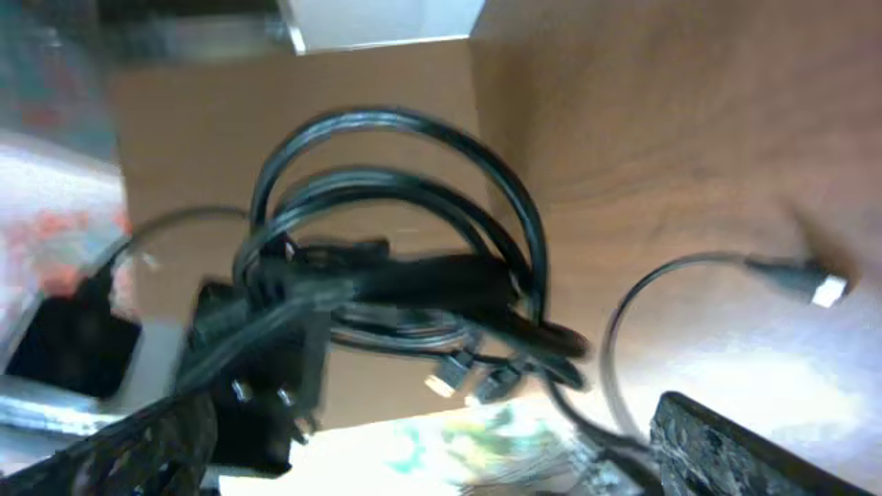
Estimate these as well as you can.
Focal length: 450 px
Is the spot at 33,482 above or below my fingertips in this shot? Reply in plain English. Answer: The spot at 33,482 appears below the fingertips in the shot.
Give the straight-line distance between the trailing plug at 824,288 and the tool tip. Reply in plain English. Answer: Straight-line range from the fingertips to the trailing plug at 824,288: 300 mm.
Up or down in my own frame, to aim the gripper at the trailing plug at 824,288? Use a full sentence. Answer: To aim directly at the trailing plug at 824,288, the end effector must shift, in its own frame, down.
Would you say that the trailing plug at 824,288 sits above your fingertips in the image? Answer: Yes.
